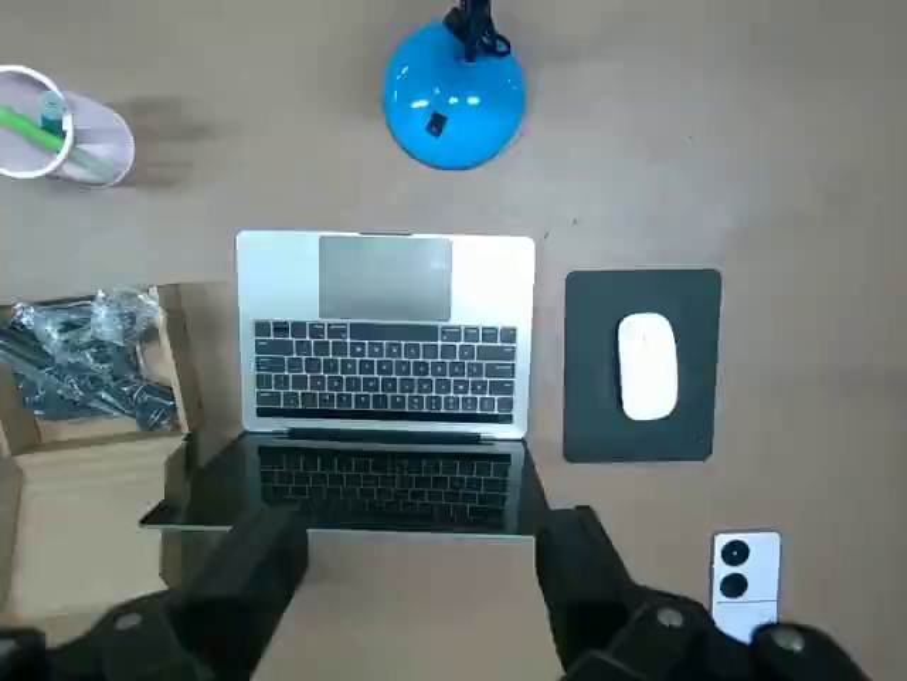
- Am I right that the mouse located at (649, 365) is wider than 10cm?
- no
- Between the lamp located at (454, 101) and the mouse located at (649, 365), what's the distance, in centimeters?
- 32.7cm
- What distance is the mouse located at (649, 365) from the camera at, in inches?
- 21.9in
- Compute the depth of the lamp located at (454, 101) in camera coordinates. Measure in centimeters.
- 53.7cm
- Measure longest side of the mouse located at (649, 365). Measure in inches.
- 4.4in
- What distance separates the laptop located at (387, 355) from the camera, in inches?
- 22.6in
